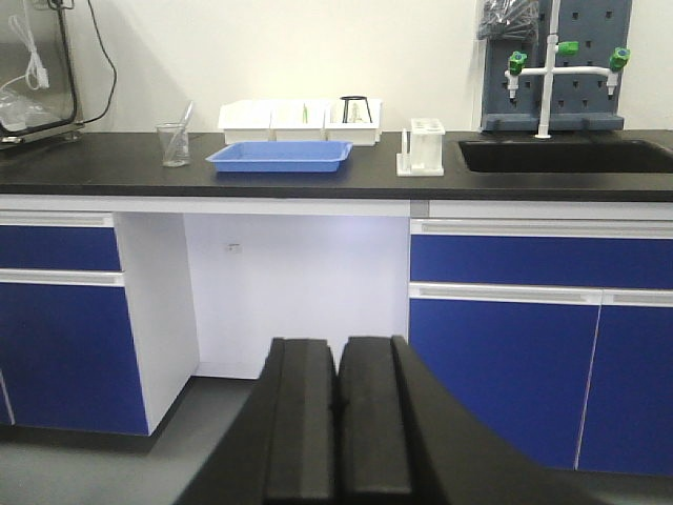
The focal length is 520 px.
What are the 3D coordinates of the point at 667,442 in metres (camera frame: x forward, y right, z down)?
(1.165, 0.741, 0.458)

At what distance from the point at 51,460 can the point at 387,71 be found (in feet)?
4.961

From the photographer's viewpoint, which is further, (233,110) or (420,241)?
(233,110)

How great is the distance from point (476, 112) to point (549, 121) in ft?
0.745

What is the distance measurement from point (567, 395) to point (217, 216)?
1.030 metres

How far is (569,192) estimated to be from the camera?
0.999 meters

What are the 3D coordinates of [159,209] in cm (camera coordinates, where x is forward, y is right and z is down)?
(114.4, -38.7, -6.1)

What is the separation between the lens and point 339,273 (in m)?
1.541

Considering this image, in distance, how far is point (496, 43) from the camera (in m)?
1.577

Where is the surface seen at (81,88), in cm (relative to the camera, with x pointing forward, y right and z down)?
(184.0, -89.2, -52.4)

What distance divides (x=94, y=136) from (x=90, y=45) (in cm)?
31.1

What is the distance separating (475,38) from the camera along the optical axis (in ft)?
5.294

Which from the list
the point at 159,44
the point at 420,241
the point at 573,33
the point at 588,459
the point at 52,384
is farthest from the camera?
the point at 159,44

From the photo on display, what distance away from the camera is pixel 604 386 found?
1.144 metres

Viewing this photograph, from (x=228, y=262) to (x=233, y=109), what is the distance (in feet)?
1.559

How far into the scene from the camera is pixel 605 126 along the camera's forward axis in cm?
153.7

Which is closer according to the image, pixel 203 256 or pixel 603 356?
pixel 603 356

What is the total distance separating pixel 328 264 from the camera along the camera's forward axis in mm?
1536

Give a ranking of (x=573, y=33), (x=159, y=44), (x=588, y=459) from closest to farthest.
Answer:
(x=588, y=459)
(x=573, y=33)
(x=159, y=44)

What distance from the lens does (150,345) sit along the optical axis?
1376 mm

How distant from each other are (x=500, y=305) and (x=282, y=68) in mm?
1080

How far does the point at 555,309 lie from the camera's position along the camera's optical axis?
1103mm
